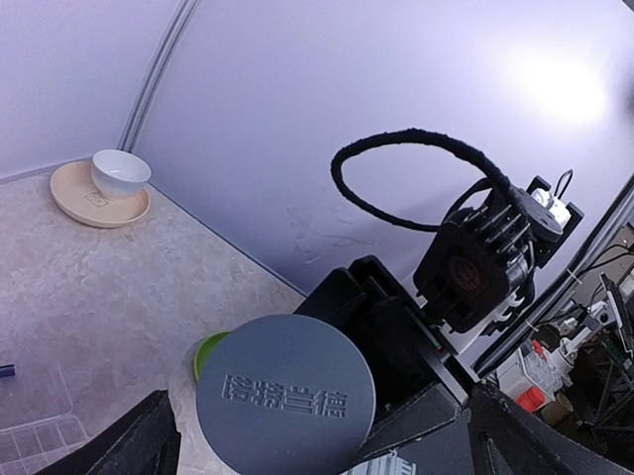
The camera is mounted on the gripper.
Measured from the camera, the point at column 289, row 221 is 75 cm away.
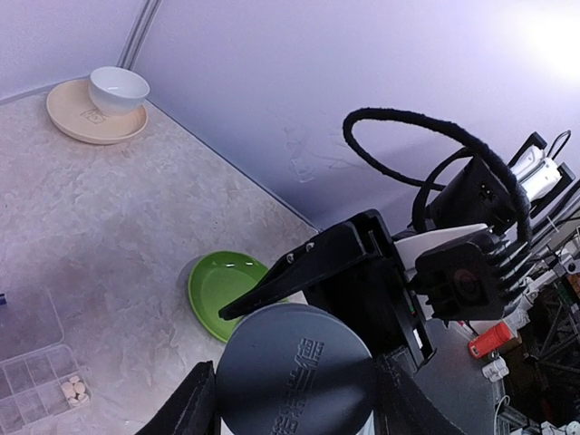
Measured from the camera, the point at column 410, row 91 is 55 cm away.
